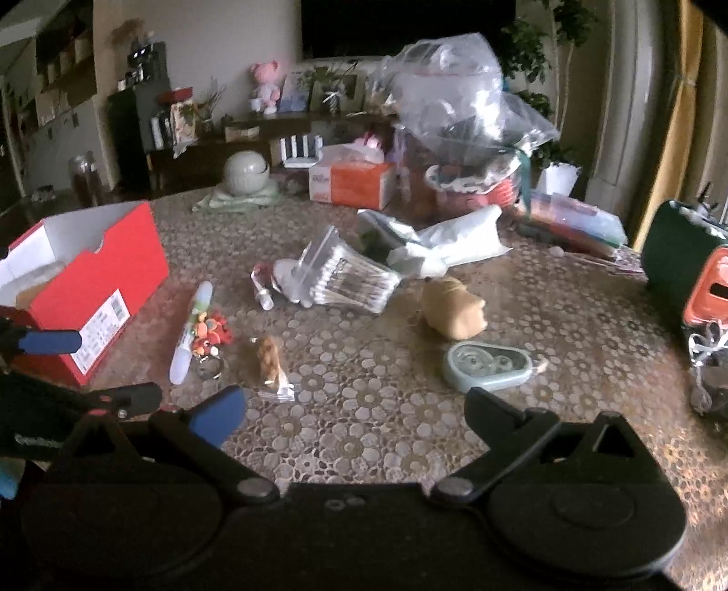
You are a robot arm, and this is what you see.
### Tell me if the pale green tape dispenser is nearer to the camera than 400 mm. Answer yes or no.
yes

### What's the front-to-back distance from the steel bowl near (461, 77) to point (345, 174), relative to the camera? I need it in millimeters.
not in view

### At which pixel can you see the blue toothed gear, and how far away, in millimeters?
not in frame

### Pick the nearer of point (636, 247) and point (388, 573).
point (388, 573)

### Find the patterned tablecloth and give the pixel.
(387, 409)

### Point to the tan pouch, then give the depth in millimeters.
(453, 305), 283 mm

